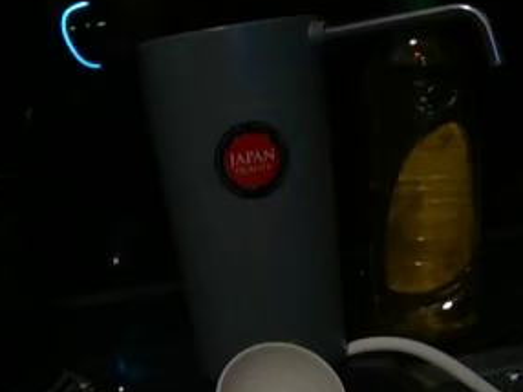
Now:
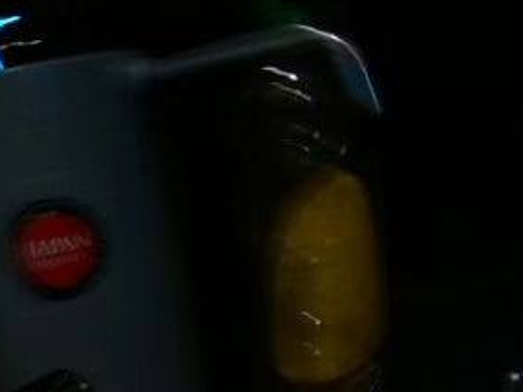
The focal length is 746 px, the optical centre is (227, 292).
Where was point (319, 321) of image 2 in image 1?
[422, 241]
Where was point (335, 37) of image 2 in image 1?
[472, 7]
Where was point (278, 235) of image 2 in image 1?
[395, 170]
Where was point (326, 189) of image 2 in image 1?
[433, 134]
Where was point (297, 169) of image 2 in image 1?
[414, 116]
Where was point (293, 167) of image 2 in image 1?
[412, 114]
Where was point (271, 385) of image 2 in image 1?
[380, 293]
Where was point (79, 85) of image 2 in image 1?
[275, 39]
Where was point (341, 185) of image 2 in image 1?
[444, 131]
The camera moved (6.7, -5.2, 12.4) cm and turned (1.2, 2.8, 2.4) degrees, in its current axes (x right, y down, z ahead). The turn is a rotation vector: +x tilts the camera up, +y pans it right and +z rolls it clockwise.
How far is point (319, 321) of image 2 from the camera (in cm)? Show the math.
In image 1: (422, 241)
Lens distortion: small
Without the rotation = (422, 241) rotated by (-1.2, -2.8, -2.4) degrees = (381, 250)
Disparity in y = 250 − 321 = -71 px
Pixels from centre = 250 − 292 = -42 px
Depth = (focal length × move down − pixels from centre × move ahead) / disparity = (746 × (-5.2) − (-42) × 12.4) / (-71) = (-3879.2 − (-520.8)) / (-71) = -3358.4 / (-71) = 47.3 cm
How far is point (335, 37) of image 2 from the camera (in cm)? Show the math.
In image 1: (472, 7)
Lens distortion: small
Without the rotation = (472, 7) rotated by (-1.2, -2.8, -2.4) degrees = (419, 20)
Disparity in x = 419 − 335 = 84 px
Pixels from centre = 419 − 227 = 192 px
Depth = (focal length × move right − pixels from centre × move ahead) / disparity = (746 × 6.7 − 192 × 12.4) / 84 = (4998.2 − 2380.8) / 84 = 2617.4 / 84 = 31.2 cm
